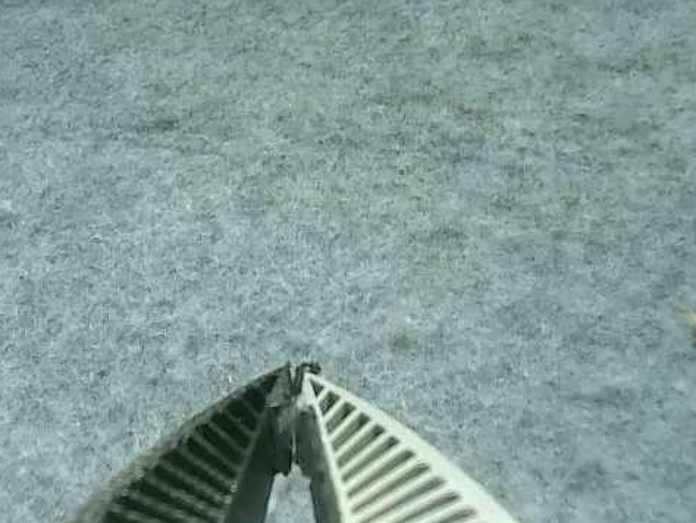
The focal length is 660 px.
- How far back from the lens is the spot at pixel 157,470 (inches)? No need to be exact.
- 4 inches
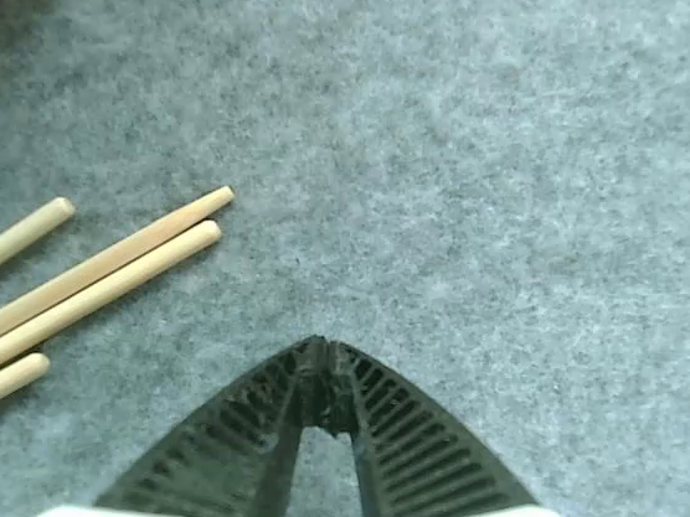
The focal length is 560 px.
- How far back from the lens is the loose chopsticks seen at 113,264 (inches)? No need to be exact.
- 6 inches
